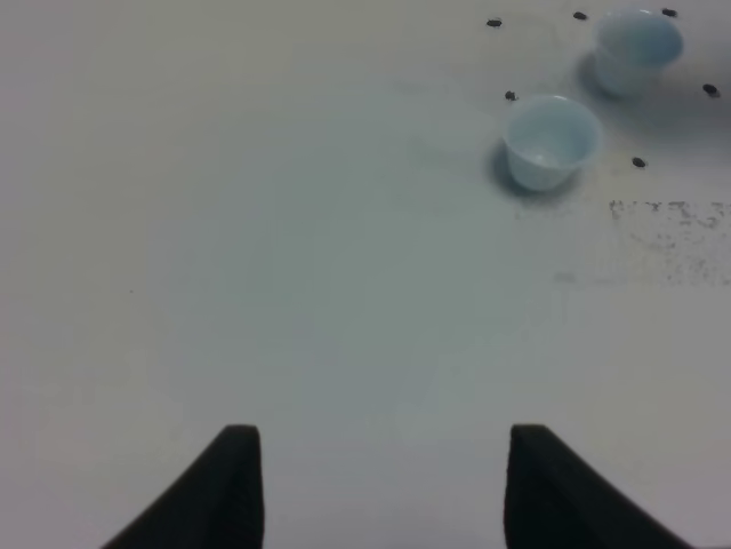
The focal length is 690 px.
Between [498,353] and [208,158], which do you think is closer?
[498,353]

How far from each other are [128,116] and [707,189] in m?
0.344

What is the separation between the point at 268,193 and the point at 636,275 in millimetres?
204

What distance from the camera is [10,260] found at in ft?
1.176

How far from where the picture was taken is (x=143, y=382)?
322 millimetres

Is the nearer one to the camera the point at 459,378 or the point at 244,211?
the point at 459,378

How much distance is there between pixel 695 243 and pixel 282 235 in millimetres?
224

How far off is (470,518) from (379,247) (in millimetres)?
146

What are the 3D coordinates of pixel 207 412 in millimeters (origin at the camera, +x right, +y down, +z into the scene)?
(-74, 60, 314)

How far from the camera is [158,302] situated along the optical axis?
0.347 meters

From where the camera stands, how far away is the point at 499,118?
0.430 m

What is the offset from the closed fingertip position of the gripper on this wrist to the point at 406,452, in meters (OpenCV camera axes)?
(0.012, 0.047, 0.183)

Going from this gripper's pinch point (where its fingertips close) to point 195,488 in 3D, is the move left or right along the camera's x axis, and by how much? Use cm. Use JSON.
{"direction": "left", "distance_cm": 2.8}

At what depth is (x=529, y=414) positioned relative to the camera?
1.048 ft

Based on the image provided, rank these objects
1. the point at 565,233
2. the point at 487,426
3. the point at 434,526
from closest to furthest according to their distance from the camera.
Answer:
the point at 434,526, the point at 487,426, the point at 565,233

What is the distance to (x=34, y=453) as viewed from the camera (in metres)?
0.301

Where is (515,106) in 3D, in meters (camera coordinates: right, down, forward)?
(0.079, -0.094, 0.382)

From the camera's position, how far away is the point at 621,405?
0.324 m

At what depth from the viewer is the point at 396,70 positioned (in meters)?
0.453

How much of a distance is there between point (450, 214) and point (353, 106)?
0.101 metres

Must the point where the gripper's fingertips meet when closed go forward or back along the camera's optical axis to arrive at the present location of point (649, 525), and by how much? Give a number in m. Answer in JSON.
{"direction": "back", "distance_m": 0.036}

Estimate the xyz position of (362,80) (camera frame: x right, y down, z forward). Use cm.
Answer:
(-0.6, -12.7, 44.6)

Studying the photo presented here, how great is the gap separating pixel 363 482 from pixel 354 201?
15.9 centimetres

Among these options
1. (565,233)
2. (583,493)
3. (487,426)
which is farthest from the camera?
(565,233)

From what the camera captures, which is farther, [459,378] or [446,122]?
[446,122]

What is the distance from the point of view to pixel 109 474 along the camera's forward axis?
297mm

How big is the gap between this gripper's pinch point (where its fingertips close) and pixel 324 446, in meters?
0.190
